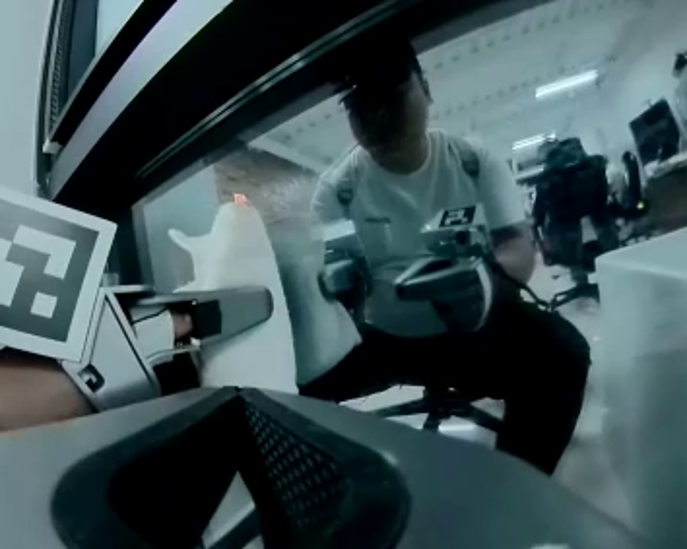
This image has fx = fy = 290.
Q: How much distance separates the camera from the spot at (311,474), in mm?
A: around 73 millimeters
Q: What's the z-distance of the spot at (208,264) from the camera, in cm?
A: around 18 centimeters
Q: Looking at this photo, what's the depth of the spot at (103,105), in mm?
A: around 213 millimeters
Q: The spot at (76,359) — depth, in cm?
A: around 8 centimeters
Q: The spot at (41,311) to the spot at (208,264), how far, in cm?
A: around 12 centimeters
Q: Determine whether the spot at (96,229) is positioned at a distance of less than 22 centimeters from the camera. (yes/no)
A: yes
